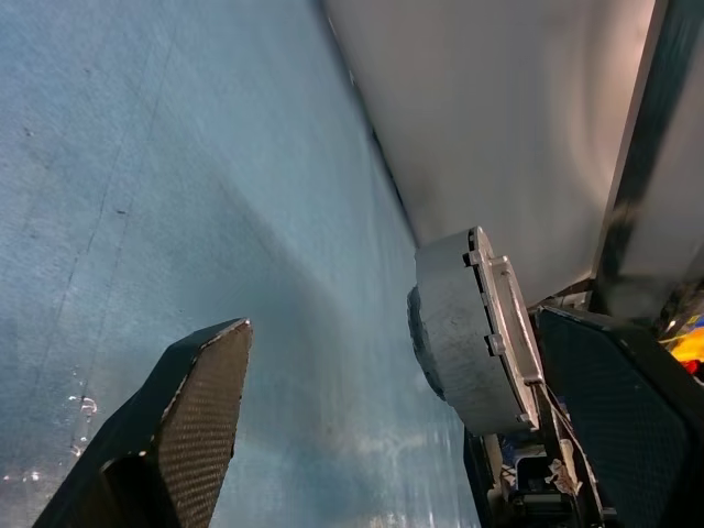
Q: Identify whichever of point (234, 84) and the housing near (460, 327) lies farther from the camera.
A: Point (234, 84)
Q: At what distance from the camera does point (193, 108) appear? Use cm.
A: 17.2 cm
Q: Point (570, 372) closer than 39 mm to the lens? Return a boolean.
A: False
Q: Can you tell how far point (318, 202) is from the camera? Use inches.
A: 11.8 in
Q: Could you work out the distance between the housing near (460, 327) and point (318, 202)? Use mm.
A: 194 mm
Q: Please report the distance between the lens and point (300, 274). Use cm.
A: 24.8 cm
